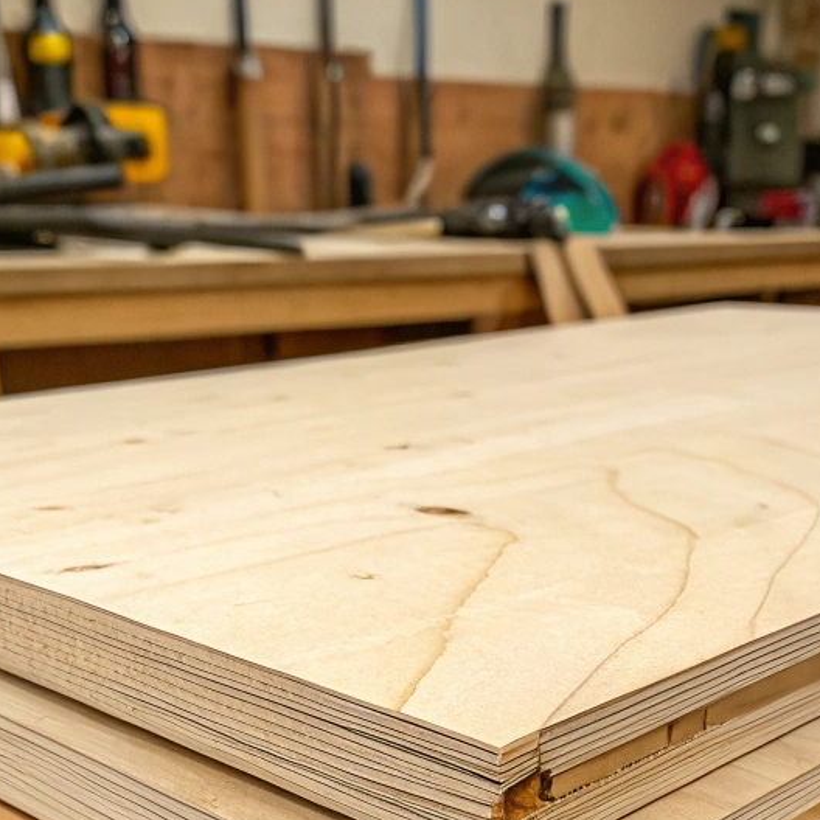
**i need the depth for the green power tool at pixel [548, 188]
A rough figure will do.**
Approx. 2.4 m.

